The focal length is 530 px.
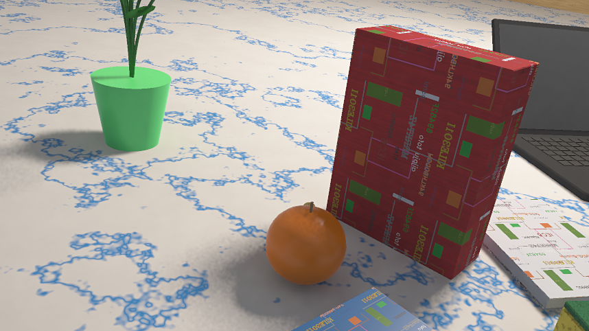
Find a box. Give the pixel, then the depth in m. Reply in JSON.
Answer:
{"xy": [425, 142], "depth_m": 0.499}

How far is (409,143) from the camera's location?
512 millimetres

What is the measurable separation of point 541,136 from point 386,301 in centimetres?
68.0

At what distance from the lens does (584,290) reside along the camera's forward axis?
19.82 inches

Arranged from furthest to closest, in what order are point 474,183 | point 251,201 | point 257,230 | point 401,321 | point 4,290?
point 251,201
point 257,230
point 474,183
point 4,290
point 401,321

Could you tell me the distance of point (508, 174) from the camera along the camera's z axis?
30.64 inches

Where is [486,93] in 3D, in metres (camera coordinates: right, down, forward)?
(0.162, -0.061, 0.449)

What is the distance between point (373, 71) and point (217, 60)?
704mm

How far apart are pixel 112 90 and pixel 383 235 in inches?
14.39

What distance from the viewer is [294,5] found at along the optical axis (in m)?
2.059

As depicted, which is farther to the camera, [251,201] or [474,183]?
[251,201]

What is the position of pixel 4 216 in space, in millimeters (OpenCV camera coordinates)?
(-286, 51, 526)

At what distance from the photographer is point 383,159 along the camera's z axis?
53.7cm

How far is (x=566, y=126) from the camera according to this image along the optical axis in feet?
3.084

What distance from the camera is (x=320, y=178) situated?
0.691m

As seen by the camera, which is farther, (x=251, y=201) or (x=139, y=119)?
(x=139, y=119)

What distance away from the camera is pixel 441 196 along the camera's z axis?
50.2 cm

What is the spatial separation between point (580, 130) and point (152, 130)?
739 millimetres
